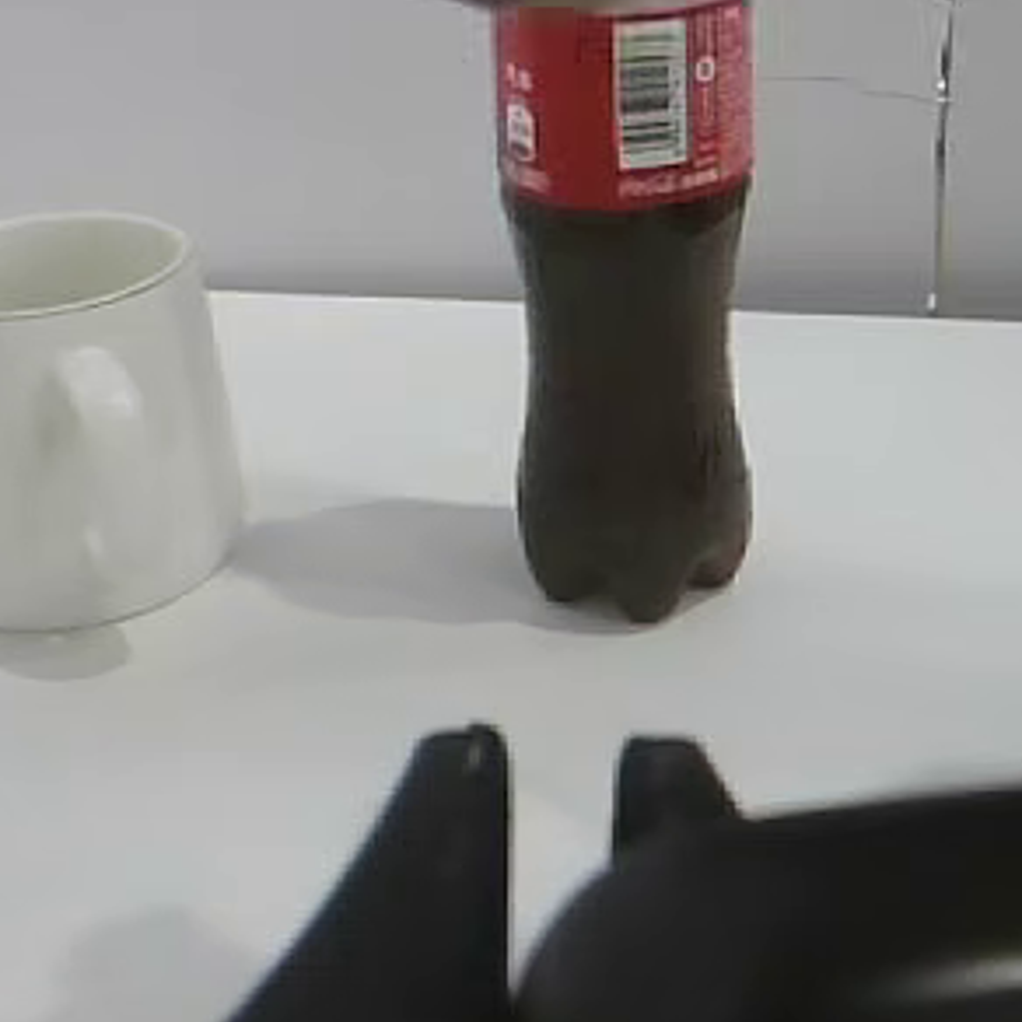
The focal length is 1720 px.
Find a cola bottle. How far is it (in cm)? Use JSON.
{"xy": [624, 96], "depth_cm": 39.5}
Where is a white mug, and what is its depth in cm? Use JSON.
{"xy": [71, 498], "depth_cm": 43.5}
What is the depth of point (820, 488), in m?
0.513
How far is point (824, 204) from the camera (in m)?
0.669
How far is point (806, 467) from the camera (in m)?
0.525
